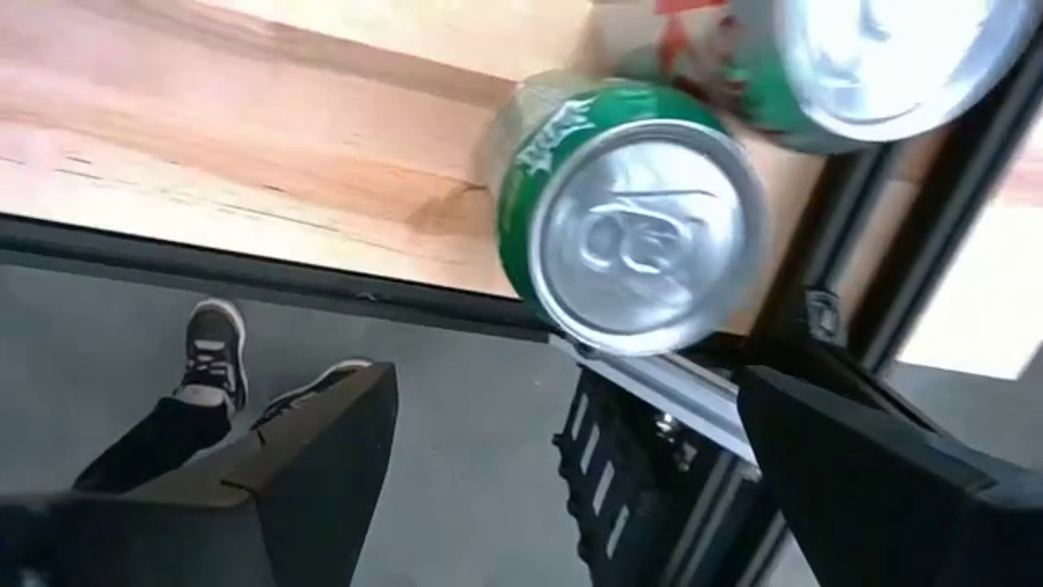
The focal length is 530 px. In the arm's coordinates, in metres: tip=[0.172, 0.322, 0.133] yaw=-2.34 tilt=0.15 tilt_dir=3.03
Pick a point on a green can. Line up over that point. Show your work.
Green can: pixel (636, 214)
Where the gripper would land: (565, 322)
Offset right in the image ≈ 0.017 m
Offset up in the image ≈ 0.027 m
Image right, in the arm's axes = (cos(yaw), sin(yaw)) = (cos(-2.34), sin(-2.34)) = (-0.696, -0.718)
Image up, in the arm's axes = (-sin(yaw), cos(yaw)) = (0.718, -0.696)
Move = offset right × image right + offset up × image up = 0.017 × (-0.696, -0.718) + 0.027 × (0.718, -0.696) = (0.008, -0.031) m
Goal = tip + move = (0.172, 0.322) + (0.008, -0.031) = (0.180, 0.291) m
Distance to move = √(0.008² + (-0.031)²) = 0.032 m
Already lined up (within 0.02 m)? 0.032 ≥ 0.02, so no
